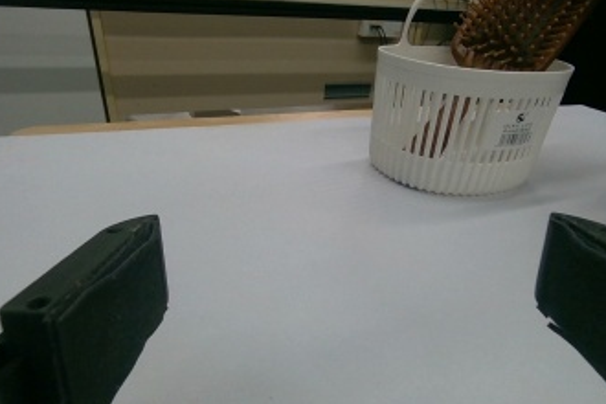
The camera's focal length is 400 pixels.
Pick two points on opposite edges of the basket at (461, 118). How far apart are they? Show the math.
Physical span ≈ 15.2 cm
Edges: (379, 59), (537, 156)
Span in pixels = sqrt((537 - 379)^2 + (156 - 59)^2) = 185 px
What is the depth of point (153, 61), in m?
1.311
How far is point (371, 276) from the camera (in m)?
0.231
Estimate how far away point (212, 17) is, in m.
1.304
